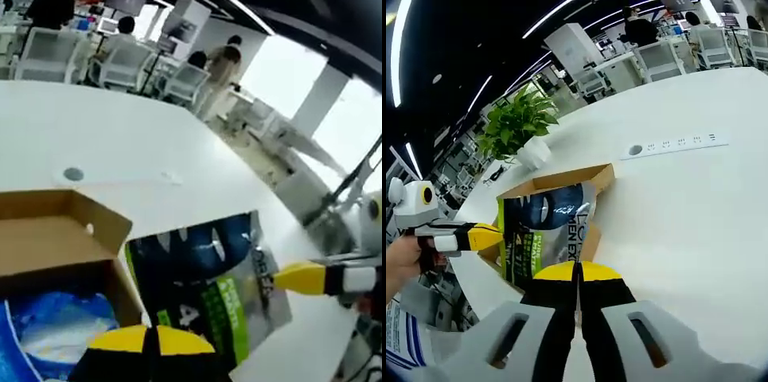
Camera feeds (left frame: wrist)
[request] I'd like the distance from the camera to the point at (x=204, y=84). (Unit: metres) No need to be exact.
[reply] about 3.1 m
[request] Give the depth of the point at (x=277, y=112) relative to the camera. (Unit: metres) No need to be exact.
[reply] about 4.3 m
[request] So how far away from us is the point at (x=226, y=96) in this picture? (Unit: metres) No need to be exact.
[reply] about 4.2 m
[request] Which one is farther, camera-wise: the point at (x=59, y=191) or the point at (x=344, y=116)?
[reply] the point at (x=344, y=116)
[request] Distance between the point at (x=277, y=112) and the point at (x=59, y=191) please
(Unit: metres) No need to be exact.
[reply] about 4.7 m
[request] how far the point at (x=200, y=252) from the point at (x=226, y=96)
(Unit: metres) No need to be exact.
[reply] about 4.4 m
